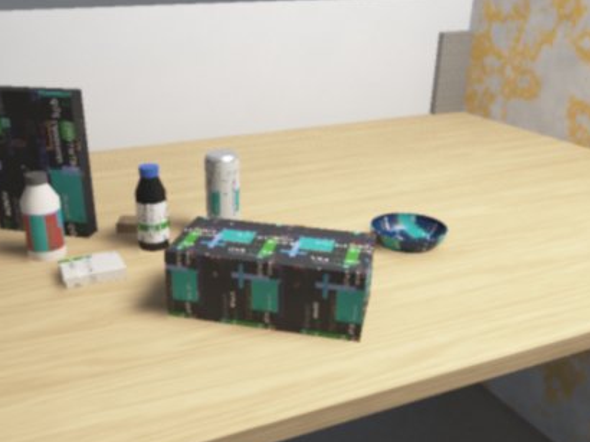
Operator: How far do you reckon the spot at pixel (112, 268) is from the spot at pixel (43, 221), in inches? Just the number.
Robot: 5.2
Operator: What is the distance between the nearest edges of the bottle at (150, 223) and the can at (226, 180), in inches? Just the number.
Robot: 2.5
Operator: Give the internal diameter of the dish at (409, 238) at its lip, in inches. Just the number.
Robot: 4.5
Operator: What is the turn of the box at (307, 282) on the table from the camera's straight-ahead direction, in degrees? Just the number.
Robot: 79
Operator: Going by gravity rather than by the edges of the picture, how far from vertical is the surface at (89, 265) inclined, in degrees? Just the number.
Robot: 89
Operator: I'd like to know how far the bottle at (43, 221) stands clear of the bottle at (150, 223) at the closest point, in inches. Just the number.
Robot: 4.3
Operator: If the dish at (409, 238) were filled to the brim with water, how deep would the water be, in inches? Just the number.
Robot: 0.9
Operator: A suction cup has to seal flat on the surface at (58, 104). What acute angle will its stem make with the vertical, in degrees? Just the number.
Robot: 90
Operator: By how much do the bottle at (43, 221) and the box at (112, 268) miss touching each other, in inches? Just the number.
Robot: 1.6
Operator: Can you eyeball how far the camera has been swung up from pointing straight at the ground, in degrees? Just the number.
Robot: 68
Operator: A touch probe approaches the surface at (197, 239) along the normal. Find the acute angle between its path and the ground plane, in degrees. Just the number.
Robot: 90
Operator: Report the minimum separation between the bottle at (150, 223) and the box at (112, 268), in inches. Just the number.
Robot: 2.0
